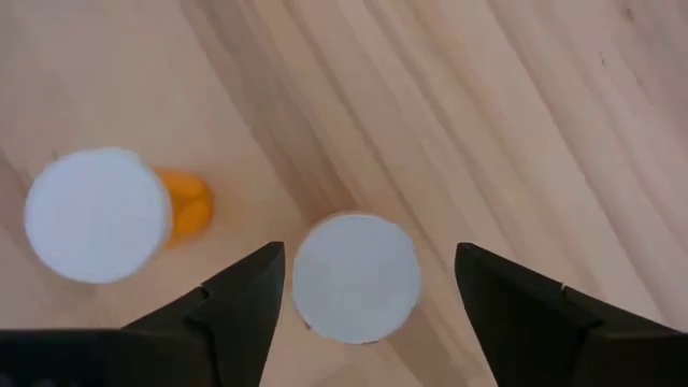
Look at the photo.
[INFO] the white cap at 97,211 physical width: 45mm
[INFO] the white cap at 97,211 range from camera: 116mm
